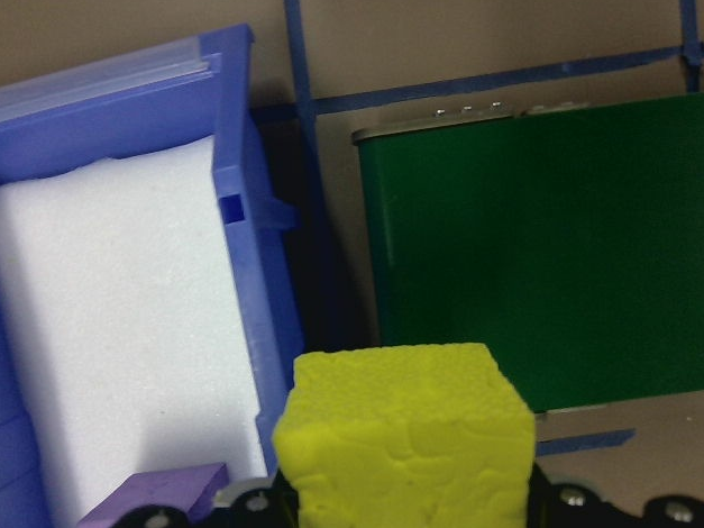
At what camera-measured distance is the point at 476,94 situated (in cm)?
32.7

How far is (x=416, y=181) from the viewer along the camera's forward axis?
263mm

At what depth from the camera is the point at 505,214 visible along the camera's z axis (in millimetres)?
262

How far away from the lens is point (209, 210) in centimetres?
30.7

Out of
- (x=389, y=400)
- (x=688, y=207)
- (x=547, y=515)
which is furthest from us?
(x=688, y=207)

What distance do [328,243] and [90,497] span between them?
0.213 m

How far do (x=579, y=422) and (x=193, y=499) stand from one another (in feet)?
0.783

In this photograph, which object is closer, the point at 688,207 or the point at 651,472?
the point at 688,207

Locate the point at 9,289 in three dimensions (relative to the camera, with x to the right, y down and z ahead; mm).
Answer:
(-206, 15, 315)

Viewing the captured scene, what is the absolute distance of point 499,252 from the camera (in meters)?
0.263

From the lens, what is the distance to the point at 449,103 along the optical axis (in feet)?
1.078

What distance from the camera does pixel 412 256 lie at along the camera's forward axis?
265 mm

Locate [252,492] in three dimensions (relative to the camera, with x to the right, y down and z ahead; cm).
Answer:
(-2.2, 5.0, 11.3)

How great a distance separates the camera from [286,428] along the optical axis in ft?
0.385

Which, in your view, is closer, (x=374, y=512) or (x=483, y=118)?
(x=374, y=512)

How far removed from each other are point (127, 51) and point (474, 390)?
0.325 meters

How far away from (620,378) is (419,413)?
0.188m

